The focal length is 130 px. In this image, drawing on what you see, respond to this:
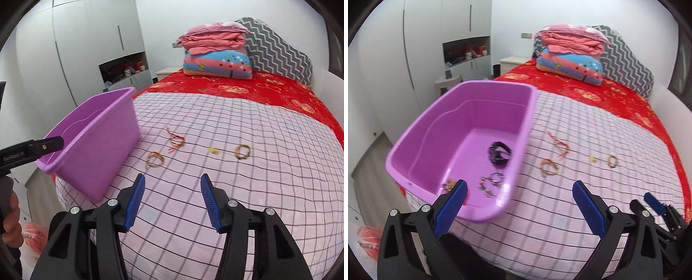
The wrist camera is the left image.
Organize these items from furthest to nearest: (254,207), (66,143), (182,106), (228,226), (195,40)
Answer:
(195,40) > (182,106) > (66,143) > (254,207) > (228,226)

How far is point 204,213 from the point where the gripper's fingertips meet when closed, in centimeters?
17.9

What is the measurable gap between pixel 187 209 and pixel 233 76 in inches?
43.56

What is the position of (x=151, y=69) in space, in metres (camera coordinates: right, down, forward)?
(-0.404, -1.473, 2.171)

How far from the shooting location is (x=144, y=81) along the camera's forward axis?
217.4 cm

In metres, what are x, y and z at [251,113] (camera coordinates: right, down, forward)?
(0.359, -0.152, 0.521)

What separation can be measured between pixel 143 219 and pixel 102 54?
1.969 m

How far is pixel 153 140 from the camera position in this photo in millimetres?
462

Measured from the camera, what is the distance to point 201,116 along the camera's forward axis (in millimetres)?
541

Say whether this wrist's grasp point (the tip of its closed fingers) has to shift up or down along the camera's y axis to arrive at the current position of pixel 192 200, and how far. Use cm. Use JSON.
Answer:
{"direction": "down", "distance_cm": 8.6}

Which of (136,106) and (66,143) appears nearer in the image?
(66,143)

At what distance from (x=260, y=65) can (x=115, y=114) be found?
1748 mm

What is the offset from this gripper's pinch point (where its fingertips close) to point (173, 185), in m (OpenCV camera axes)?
(-0.001, 0.061, 0.192)

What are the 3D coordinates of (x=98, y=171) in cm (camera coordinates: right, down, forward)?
(-18.6, 6.0, 28.7)

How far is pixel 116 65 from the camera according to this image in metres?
1.844

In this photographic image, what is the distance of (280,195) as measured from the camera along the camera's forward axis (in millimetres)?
234

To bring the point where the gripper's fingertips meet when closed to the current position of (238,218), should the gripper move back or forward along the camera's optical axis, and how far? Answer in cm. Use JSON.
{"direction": "back", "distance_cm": 6.9}

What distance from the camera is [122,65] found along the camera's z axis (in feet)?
6.409

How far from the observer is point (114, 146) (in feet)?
1.119

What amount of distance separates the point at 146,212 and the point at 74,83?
1.684 meters

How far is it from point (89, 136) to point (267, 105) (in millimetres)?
803

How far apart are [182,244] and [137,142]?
35.8cm

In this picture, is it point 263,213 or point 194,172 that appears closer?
point 263,213

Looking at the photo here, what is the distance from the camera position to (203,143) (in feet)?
1.373

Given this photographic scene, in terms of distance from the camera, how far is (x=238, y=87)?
819mm

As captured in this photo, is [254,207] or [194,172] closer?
[254,207]

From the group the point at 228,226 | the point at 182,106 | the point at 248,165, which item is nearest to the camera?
the point at 228,226
